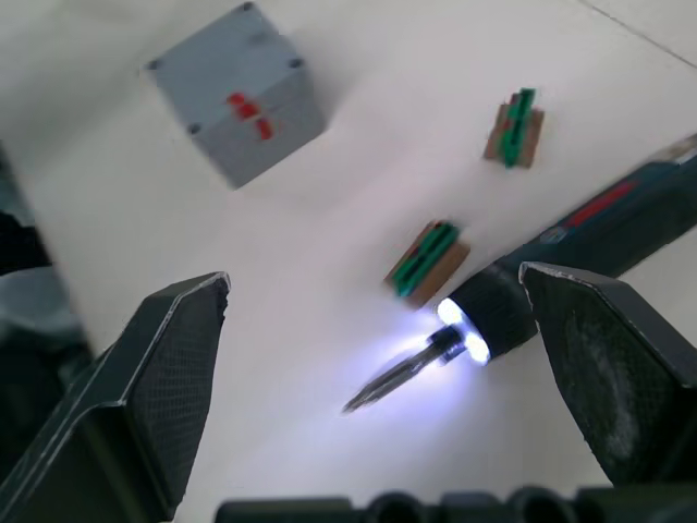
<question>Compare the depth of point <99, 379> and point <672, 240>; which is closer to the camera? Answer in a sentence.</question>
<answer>It looks like point <99, 379> is nearer.</answer>
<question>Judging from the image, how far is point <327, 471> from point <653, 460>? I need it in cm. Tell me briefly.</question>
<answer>17.6 cm or so.</answer>
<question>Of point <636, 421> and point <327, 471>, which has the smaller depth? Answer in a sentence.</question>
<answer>The nearer one is point <636, 421>.</answer>
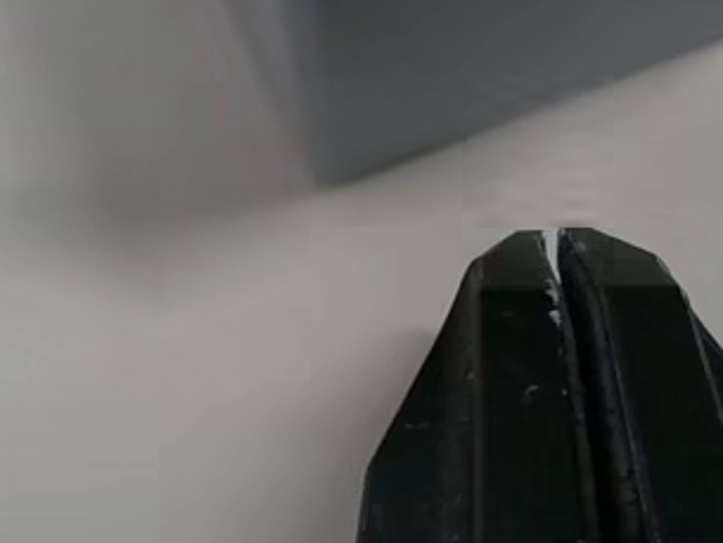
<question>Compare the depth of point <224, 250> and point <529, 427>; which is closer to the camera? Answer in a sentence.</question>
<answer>It looks like point <529, 427> is nearer.</answer>
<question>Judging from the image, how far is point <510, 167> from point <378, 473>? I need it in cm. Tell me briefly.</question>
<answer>6.1 cm or so.</answer>
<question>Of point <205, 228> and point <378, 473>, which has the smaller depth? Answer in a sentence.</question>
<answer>The nearer one is point <378, 473>.</answer>
